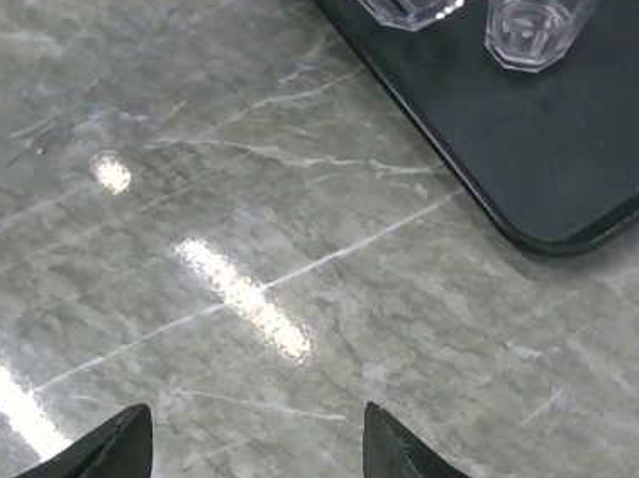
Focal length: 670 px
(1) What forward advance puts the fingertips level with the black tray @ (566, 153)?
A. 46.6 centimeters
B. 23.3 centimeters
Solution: B. 23.3 centimeters
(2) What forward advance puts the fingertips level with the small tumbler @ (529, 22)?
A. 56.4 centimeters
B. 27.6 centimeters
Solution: B. 27.6 centimeters
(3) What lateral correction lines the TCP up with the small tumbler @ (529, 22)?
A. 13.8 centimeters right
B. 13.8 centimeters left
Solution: A. 13.8 centimeters right
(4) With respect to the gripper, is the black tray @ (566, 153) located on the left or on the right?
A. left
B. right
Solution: B. right
